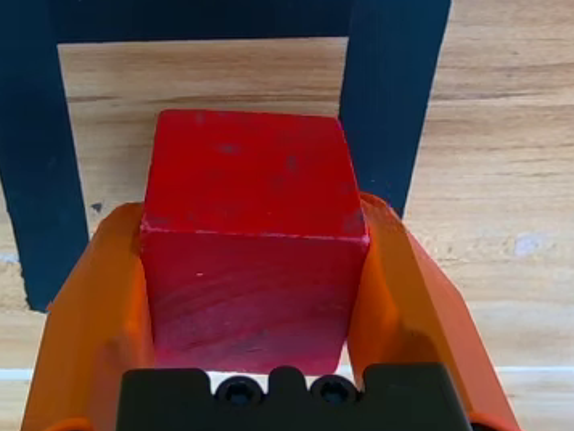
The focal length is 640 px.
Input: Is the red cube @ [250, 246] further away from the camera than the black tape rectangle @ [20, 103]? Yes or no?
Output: No.
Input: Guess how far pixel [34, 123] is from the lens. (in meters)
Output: About 0.140 m.
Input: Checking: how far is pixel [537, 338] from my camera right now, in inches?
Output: About 8.0 in.
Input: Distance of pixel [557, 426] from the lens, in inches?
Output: About 9.2 in.
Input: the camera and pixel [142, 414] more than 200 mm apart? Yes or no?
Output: No.
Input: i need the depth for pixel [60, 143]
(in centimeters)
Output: About 14.4 cm.
